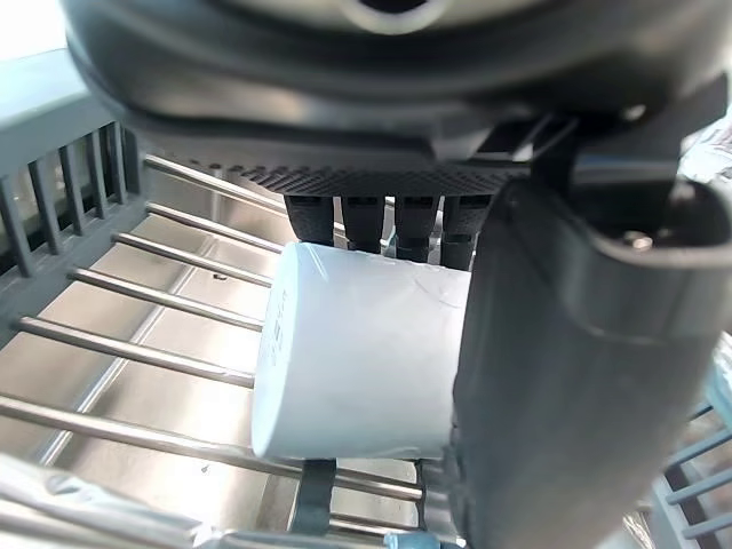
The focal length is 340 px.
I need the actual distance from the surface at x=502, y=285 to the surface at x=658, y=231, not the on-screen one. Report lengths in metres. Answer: 0.021 metres
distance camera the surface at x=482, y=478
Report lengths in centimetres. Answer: 6.8 centimetres
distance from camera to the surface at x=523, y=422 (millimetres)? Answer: 56 millimetres
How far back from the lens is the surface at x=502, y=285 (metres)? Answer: 0.055 metres
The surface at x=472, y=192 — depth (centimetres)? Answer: 7.7 centimetres
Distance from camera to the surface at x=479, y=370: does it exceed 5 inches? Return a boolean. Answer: false
